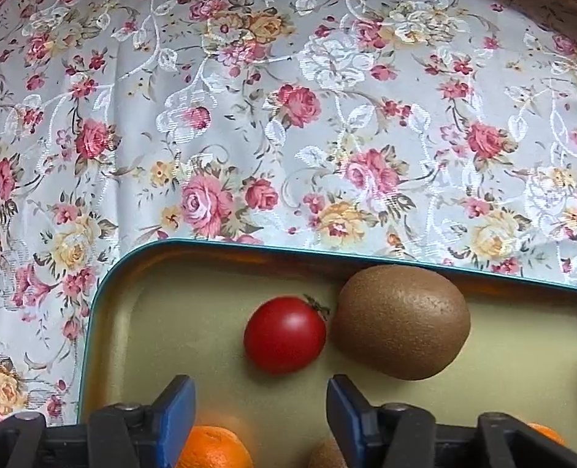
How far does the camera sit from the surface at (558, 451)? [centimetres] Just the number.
7.3

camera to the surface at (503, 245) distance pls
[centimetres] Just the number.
23.0

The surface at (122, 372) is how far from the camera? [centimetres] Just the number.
21.0

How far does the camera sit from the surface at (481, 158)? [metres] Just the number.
0.244

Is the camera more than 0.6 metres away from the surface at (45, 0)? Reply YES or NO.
NO

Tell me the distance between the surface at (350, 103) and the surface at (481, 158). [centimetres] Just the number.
8.1

